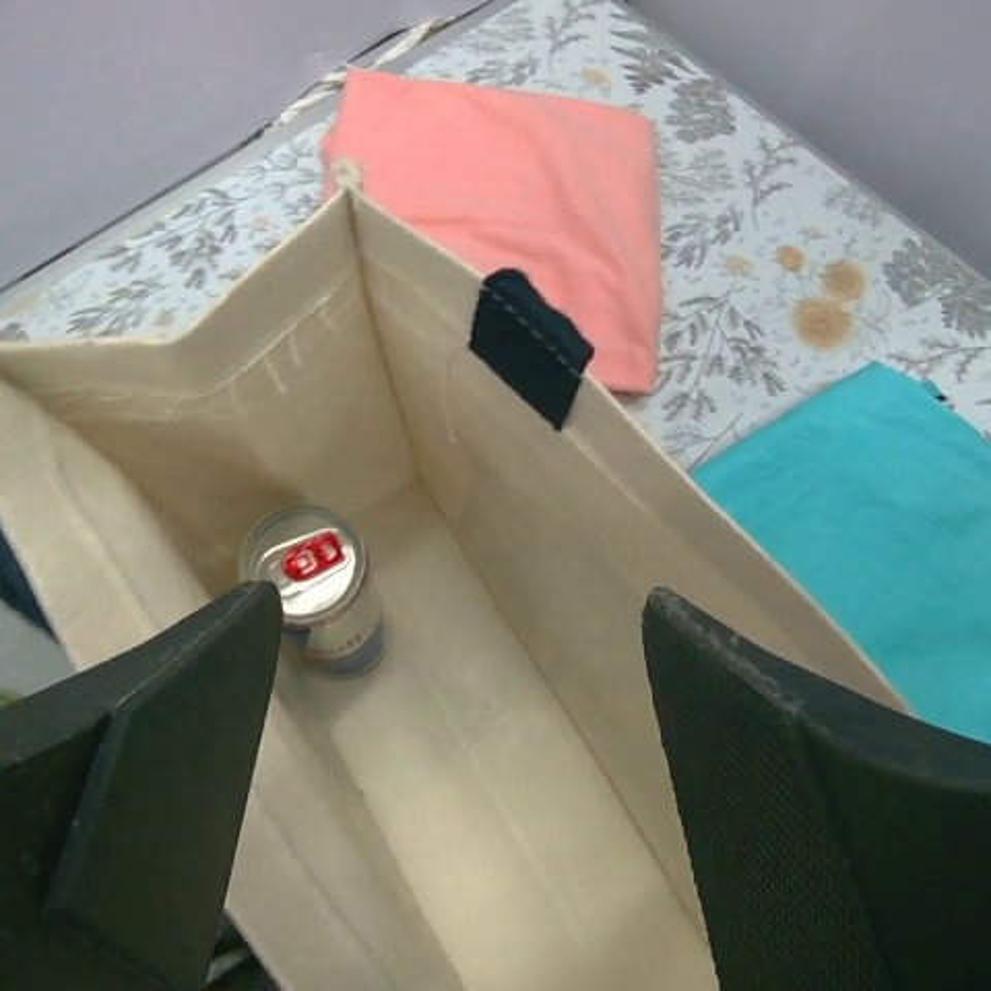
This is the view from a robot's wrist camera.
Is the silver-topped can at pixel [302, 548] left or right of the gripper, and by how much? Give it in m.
0.065 meters to the left

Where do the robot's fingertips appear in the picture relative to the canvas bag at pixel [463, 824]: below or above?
above

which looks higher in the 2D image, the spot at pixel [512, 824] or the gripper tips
the gripper tips

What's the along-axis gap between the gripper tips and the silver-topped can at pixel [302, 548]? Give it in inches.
about 4.5 inches

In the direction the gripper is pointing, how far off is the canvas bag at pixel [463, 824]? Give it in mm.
about 57 millimeters

